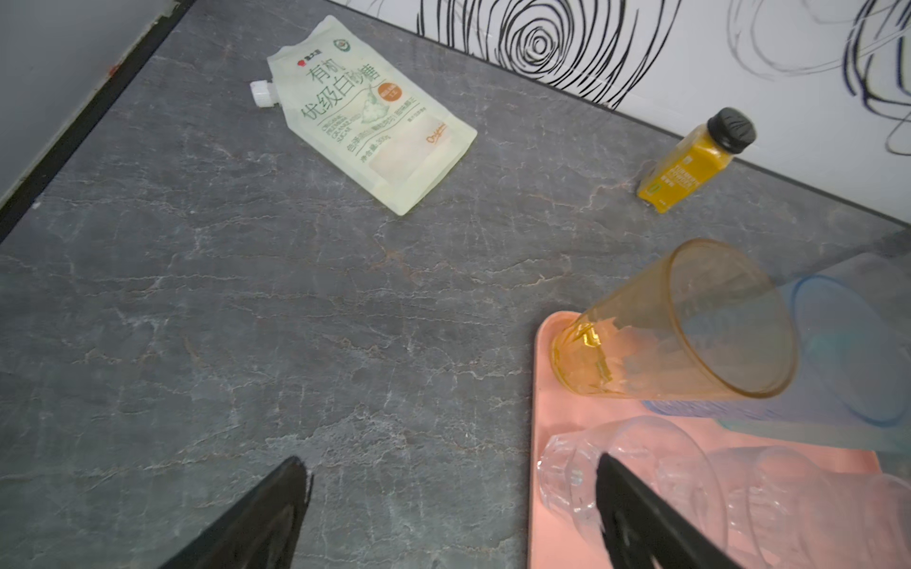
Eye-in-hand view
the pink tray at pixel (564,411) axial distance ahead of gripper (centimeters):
14
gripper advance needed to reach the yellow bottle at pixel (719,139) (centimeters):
27
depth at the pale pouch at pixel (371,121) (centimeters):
32
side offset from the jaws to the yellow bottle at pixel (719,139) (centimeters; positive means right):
+26
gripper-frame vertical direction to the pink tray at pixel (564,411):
down
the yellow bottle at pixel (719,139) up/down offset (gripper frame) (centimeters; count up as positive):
+7
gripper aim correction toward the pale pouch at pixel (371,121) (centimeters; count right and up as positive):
(-8, +9)
